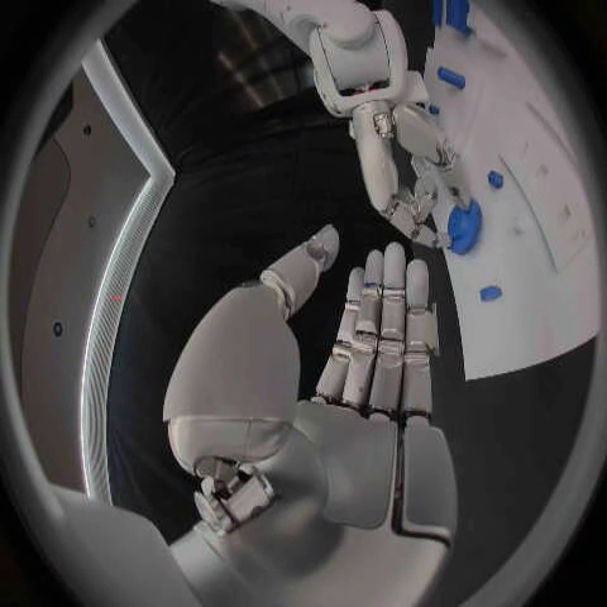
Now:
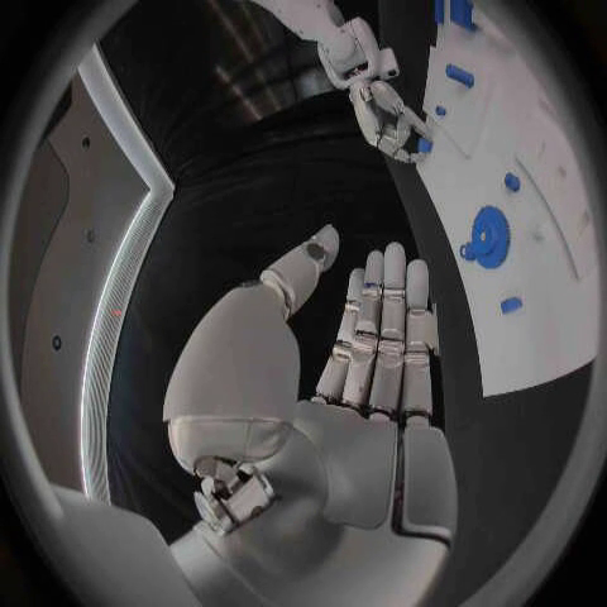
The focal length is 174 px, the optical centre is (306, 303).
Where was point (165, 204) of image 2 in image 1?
[165, 190]
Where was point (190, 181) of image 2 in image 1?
[190, 168]
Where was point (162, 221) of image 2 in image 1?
[162, 208]
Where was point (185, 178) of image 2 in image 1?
[185, 165]
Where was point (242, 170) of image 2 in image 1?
[242, 157]
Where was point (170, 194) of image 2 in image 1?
[170, 180]
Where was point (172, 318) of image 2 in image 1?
[173, 302]
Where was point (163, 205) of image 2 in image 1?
[164, 191]
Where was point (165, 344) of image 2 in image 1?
[165, 328]
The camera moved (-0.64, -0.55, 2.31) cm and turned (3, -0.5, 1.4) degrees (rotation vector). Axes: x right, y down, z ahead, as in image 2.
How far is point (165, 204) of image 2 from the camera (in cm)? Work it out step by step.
Match in image 1: (165, 190)
Lens distortion: too large to triangulate
Estimated depth ≈ 113.7 cm
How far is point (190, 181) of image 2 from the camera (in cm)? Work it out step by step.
Match in image 1: (190, 168)
Lens distortion: too large to triangulate
Estimated depth ≈ 129.9 cm
